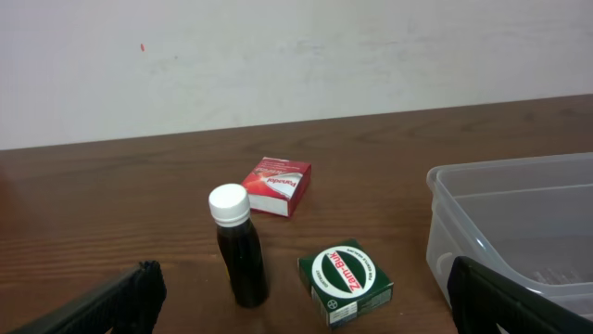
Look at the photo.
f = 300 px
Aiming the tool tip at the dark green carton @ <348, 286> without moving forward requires 42 mm to the right and 127 mm down.
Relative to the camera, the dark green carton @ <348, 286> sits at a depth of 250 mm.
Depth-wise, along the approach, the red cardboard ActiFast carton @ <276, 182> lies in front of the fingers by 258 mm.
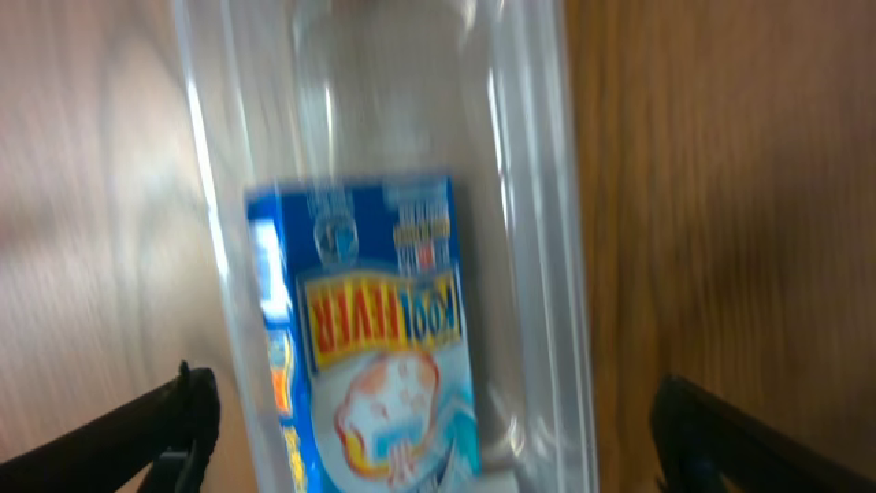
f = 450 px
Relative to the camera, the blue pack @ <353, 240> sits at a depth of 206 mm.
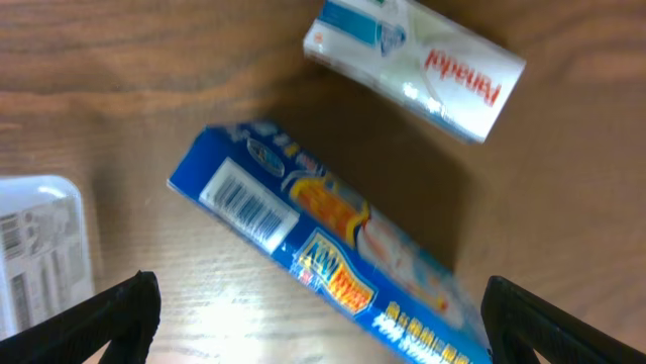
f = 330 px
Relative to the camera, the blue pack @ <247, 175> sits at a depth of 120 mm.
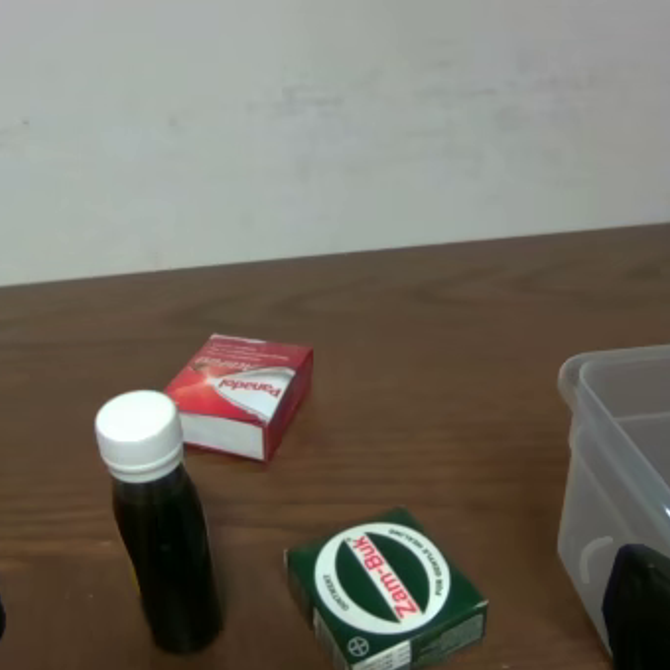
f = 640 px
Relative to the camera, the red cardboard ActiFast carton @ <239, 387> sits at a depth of 376 mm.
